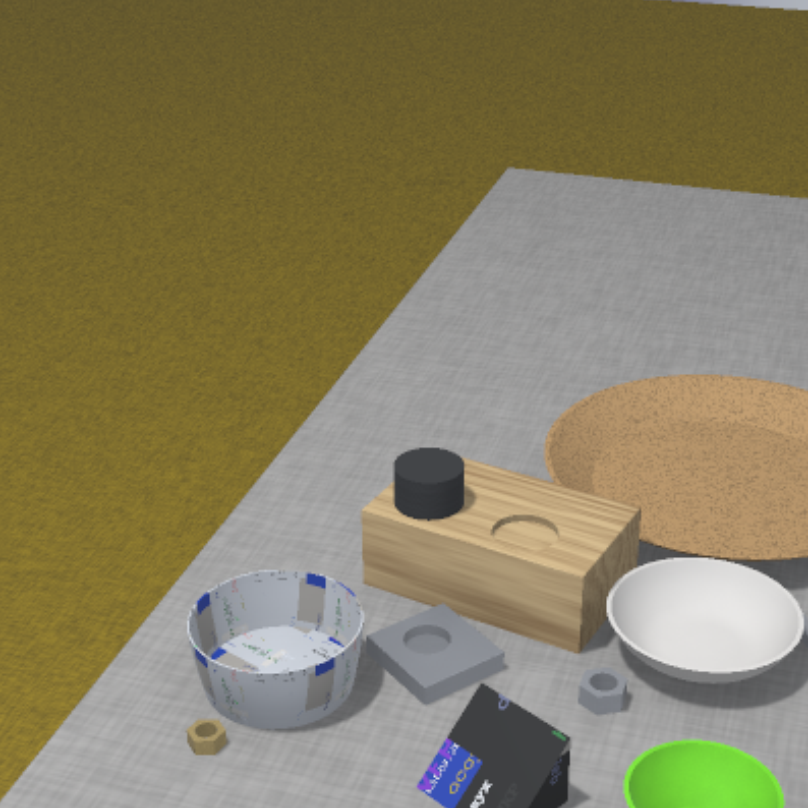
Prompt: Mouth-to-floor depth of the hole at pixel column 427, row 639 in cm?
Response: 0.7 centimeters

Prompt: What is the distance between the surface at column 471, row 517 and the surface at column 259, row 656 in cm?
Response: 15.9 centimeters

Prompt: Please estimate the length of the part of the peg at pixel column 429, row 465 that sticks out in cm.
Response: 2.7 centimeters

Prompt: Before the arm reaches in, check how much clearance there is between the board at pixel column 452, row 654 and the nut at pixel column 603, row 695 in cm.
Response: 5.0 centimeters

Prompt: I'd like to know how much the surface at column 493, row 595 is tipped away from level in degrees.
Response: 90°

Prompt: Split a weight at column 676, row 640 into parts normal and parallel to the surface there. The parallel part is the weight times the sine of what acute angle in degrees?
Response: 0°

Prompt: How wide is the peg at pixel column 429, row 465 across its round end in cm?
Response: 4.5 centimeters

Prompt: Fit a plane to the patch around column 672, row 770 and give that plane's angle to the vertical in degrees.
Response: 36°

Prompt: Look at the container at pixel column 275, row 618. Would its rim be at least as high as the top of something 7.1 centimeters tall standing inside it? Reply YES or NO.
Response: NO

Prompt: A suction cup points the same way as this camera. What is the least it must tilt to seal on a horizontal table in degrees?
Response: 62°

